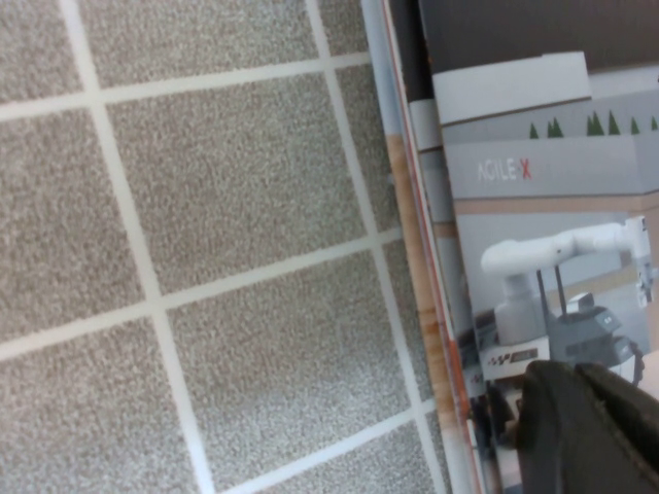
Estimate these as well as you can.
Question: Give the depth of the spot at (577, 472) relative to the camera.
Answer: Its depth is about 0.077 meters.

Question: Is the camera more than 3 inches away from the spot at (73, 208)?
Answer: yes

